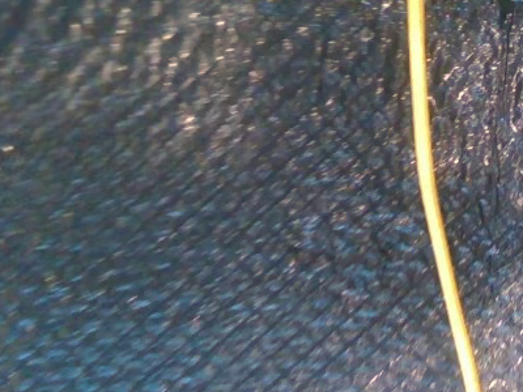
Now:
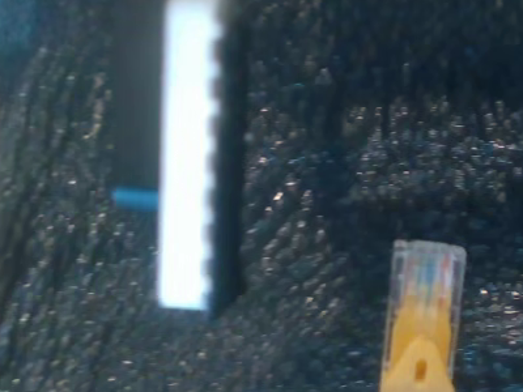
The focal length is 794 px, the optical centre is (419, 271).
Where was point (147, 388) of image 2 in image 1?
out of view
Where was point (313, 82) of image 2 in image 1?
out of view
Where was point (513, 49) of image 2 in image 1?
out of view
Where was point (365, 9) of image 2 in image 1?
out of view
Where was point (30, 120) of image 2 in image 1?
out of view
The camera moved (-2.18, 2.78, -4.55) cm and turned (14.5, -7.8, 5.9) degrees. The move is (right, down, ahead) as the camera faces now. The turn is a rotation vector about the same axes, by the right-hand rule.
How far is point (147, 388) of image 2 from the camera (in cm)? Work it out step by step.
Match in image 1: out of view, so can't triangulate
Depth ≈ 36.7 cm
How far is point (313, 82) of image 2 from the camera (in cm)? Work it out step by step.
Match in image 1: out of view, so can't triangulate
Depth ≈ 37.7 cm
